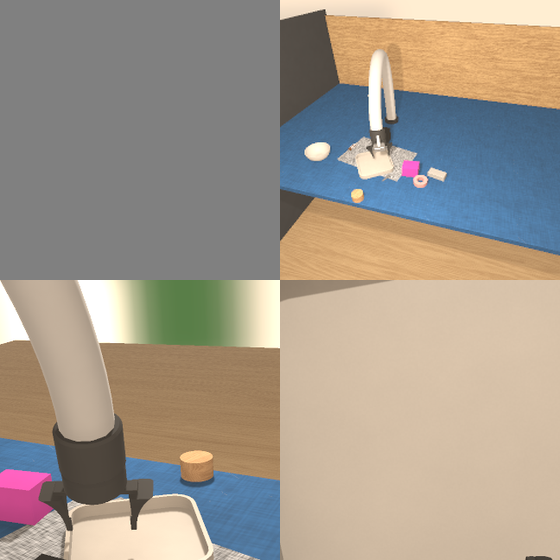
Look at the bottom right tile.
**Question:** what is distance between the tray @ 421,416 and the spot at 483,436
[m] Tell me briefly.
**Answer:** Somewhere around 0.022 metres.

**Question:** Find the distance between the tray @ 421,416 and the camera. [m] Answer in a sentence.
**Answer:** It's 0.120 metres away.

**Question:** What's the straight distance from the spot at 307,354 over to the spot at 462,343, in m? Tell me briefly.
**Answer:** 0.050 metres

**Question:** If I'm looking through this camera, how far away is the spot at 462,343, in m? Tell me briefly.
**Answer:** 0.118 metres or so.

**Question:** i need the depth for the spot at 435,423
[m] Tell me briefly.
**Answer:** Depth: 0.121 metres.

**Question:** Measure the straight-line distance from the spot at 435,423 to the spot at 495,303. [m] Tell me briefly.
**Answer:** About 0.042 metres, straight-line.

**Question:** Between the spot at 446,475 and the spot at 386,400, what's the distance, in m? Tell me briefly.
**Answer:** Roughly 0.033 metres in a straight line.

**Question:** How far away does the spot at 495,303 sit from the point where this was shot, in m? Answer in a sentence.
**Answer:** The camera is 0.117 metres from the spot at 495,303.

